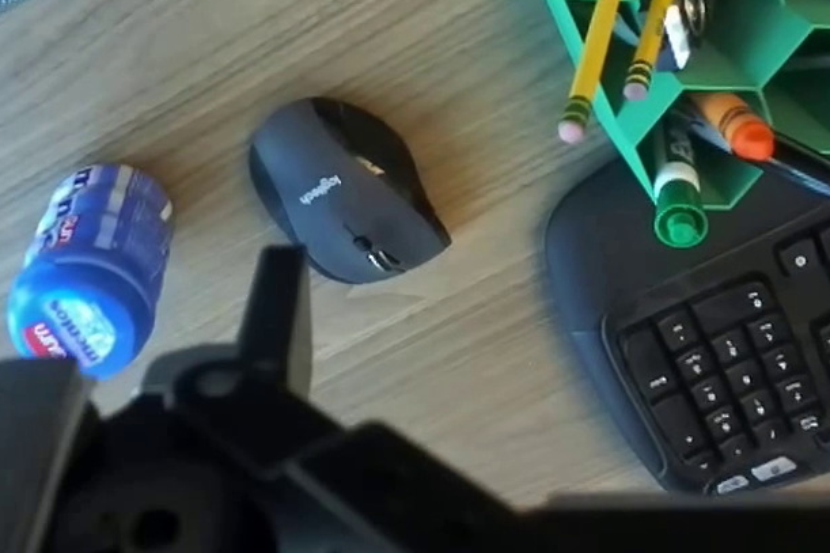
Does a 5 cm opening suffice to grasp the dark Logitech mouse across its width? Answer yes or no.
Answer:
No
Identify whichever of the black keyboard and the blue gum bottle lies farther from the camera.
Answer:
The black keyboard
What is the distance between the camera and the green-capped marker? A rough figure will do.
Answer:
36 cm
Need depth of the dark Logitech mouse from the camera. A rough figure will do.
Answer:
44 cm
